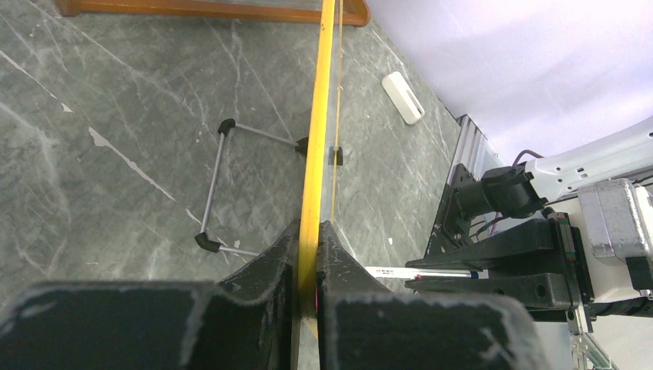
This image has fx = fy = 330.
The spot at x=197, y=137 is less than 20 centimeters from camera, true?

Nope.

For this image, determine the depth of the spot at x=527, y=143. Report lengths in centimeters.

80.8 centimeters.

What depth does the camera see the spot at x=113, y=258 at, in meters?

0.279 meters.

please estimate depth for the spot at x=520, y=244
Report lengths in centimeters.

23.6 centimeters.

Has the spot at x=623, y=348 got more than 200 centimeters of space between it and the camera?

Nope.

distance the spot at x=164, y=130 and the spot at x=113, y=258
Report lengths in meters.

0.136 meters.

